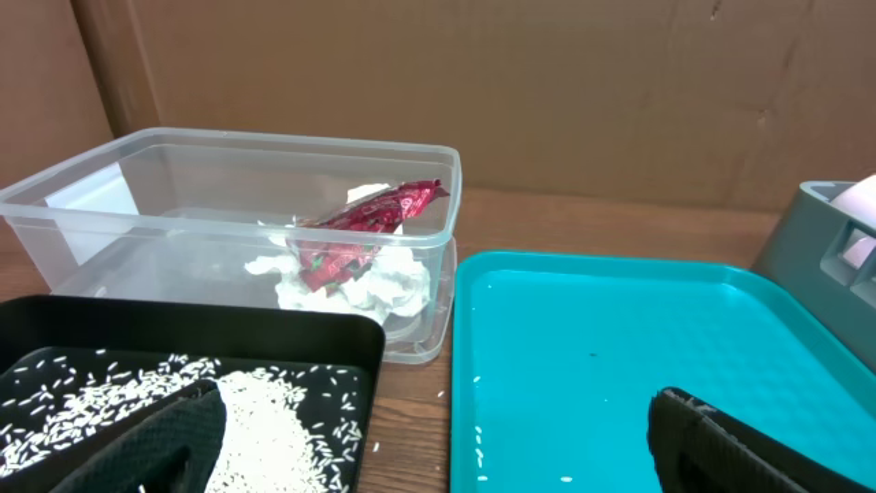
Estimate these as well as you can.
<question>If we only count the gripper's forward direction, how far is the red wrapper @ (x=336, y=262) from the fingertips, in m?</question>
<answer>0.186</answer>
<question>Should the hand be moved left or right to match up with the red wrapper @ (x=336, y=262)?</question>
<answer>left</answer>
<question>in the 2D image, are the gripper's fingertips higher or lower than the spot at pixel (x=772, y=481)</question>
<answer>higher</answer>
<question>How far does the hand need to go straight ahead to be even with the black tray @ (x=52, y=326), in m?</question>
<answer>0.185</answer>
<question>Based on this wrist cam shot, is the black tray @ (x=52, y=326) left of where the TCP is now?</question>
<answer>yes</answer>
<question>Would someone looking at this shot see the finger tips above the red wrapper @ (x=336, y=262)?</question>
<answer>no</answer>
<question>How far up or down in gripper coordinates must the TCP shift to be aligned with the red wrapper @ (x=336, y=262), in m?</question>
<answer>down 0.064</answer>
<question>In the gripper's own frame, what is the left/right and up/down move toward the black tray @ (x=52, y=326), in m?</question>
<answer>left 0.275 and down 0.116</answer>
